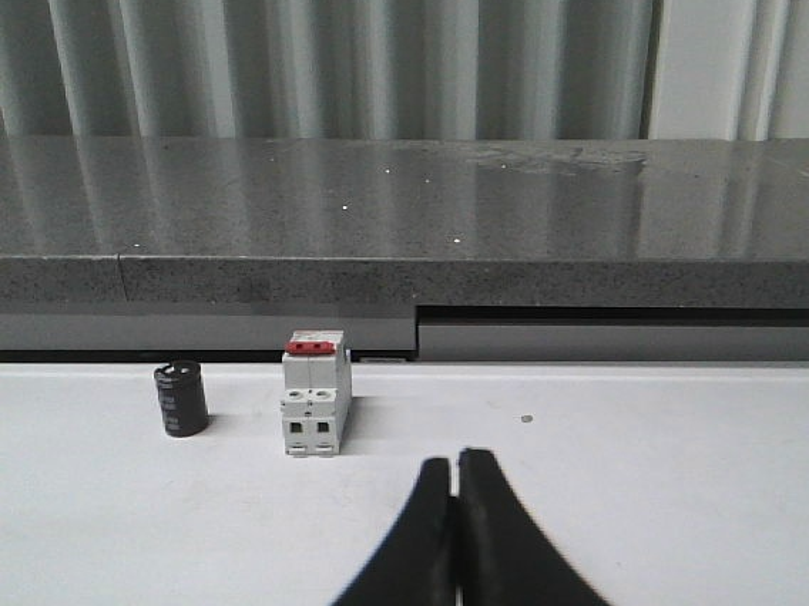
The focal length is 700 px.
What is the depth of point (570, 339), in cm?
58.8
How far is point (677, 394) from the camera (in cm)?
54.3
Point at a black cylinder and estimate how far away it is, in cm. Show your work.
Position in the image: (178, 381)
Edges: (175, 361), (189, 435)
Apparent size = √((189 − 175)² + (435 − 361)²) = 75 px
Real size ≈ 5.3 cm
Depth = focal length × real size ÷ apparent size = 700 × 5.3 ÷ 75 = 49.5 cm
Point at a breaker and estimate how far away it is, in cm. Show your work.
Position in the image: (315, 360)
Edges: (316, 332), (316, 454)
Apparent size = 454 − 332 = 122 px
Real size ≈ 8.2 cm
Depth = focal length × real size ÷ apparent size = 700 × 8.2 ÷ 122 = 47.0 cm
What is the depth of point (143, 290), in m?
0.555
